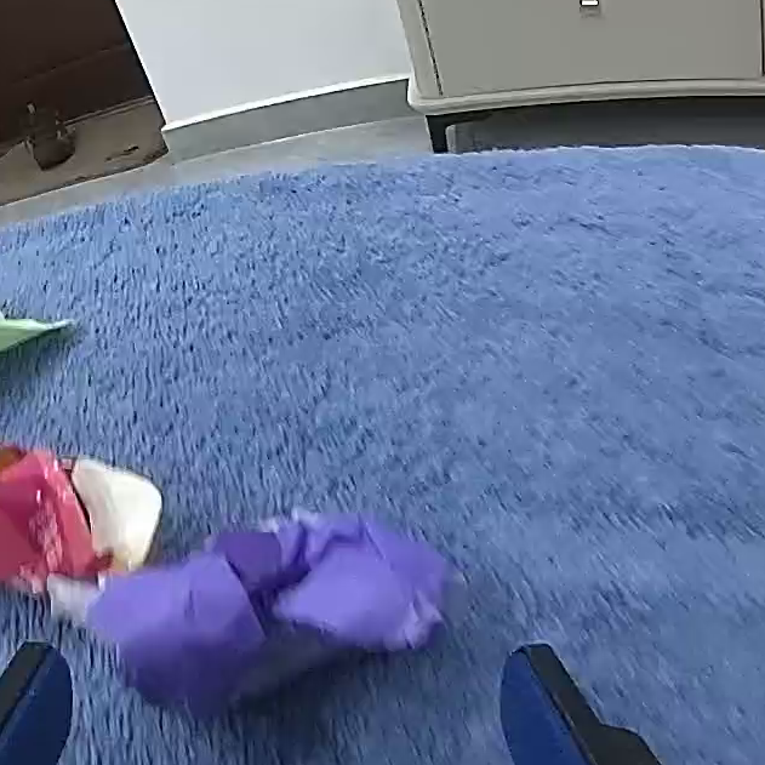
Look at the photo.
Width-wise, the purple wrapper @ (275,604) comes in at 1.3in.
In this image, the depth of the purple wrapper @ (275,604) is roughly 5.4in.
